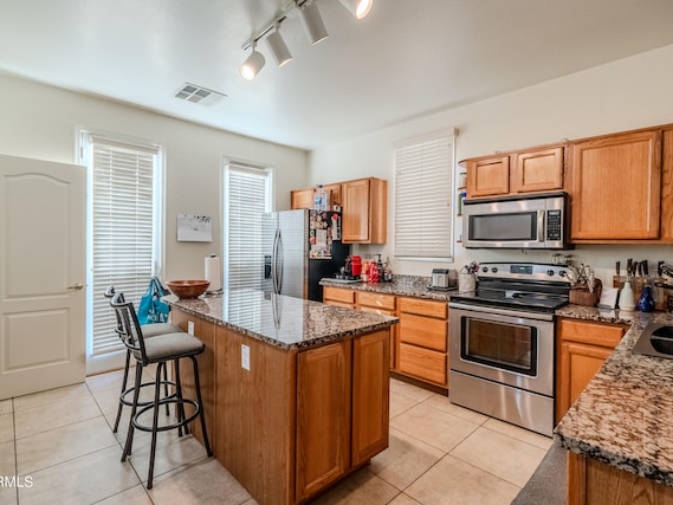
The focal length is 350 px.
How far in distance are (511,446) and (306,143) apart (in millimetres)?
4339

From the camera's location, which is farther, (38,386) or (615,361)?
(38,386)

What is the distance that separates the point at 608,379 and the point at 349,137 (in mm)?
4267

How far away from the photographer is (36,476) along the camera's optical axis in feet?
6.69

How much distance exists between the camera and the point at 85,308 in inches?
137

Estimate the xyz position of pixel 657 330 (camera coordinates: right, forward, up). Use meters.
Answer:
(1.71, 1.93, -0.42)

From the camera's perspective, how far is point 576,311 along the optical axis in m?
2.58

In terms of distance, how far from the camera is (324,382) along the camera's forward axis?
1801mm

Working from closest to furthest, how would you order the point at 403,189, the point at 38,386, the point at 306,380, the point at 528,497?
the point at 528,497 < the point at 306,380 < the point at 38,386 < the point at 403,189

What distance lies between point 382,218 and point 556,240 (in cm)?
202

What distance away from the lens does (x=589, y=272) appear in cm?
292

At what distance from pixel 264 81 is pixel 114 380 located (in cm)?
328

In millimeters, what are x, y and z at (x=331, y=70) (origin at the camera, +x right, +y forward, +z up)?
(-43, 2986, 1547)

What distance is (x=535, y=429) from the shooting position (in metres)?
2.68

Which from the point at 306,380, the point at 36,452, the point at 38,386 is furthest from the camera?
the point at 38,386

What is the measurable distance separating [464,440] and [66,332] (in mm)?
3651

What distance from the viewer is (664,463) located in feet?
2.38

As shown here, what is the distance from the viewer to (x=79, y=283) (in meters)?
3.38

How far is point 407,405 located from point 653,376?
2.15 metres

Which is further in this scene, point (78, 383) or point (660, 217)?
point (78, 383)

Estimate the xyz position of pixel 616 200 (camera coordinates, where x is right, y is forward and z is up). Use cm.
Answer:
(205, 263, 38)

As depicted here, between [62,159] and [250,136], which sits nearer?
[62,159]

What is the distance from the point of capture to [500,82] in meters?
3.23
